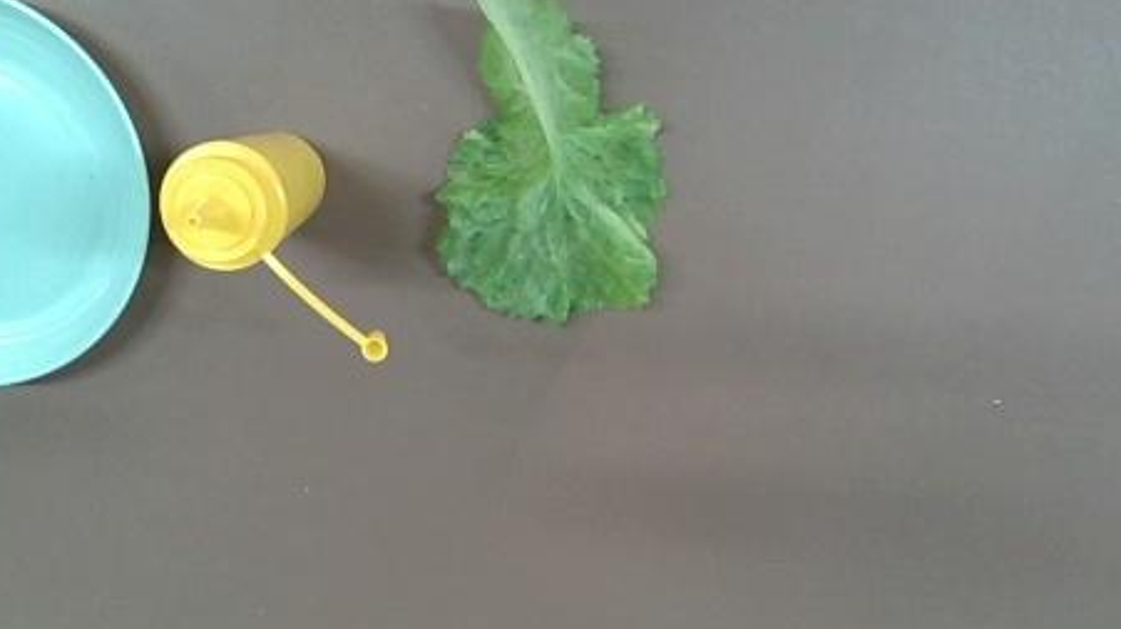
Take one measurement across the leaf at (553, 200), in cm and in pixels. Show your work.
Actual size ≈ 14.1 cm
Edges: (534, 317), (581, 35)
Apparent size = sqrt((581 - 534)^2 + (317 - 35)^2) = 286 px
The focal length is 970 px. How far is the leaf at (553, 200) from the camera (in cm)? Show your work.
Depth = focal length * actual size / apparent size = 970 * 14.1 / 286 = 47.8 cm
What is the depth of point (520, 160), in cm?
47.7
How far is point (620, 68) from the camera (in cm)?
47.6
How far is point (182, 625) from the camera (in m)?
0.565
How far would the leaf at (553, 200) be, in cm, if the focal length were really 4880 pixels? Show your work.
Depth = focal length * actual size / apparent size = 4880 * 14.1 / 286 = 240.6 cm
